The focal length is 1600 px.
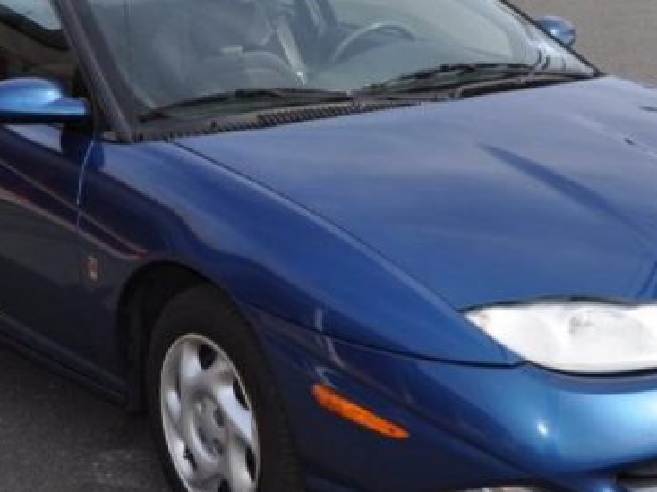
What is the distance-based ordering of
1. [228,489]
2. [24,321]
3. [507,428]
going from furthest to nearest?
1. [24,321]
2. [228,489]
3. [507,428]

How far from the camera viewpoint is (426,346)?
338 centimetres

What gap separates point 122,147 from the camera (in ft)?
13.9

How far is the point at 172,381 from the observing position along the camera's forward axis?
401 centimetres

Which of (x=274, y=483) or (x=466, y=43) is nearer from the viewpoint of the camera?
(x=274, y=483)

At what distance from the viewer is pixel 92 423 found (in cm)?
485

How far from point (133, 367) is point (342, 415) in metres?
0.93

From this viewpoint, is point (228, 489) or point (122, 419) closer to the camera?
point (228, 489)

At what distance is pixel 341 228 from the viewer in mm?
3672

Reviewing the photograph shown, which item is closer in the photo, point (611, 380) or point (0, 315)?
point (611, 380)

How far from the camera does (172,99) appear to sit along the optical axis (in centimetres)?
441

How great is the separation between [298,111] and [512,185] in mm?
749

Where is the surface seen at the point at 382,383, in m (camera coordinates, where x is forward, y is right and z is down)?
(3.40, 0.11, 0.29)

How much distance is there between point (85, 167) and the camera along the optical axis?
169 inches

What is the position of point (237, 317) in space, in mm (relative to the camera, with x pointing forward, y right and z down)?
(3728, -212, 166)

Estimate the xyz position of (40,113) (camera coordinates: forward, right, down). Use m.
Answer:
(4.28, -0.77, -0.35)

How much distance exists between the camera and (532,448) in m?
3.30

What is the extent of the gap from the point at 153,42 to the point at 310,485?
1530 millimetres

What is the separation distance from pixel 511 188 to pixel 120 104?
1.13 metres

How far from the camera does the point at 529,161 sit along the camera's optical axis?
13.4ft

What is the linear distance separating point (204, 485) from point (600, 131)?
4.71 feet

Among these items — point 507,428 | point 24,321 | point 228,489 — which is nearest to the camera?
point 507,428

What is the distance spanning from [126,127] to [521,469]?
5.13ft
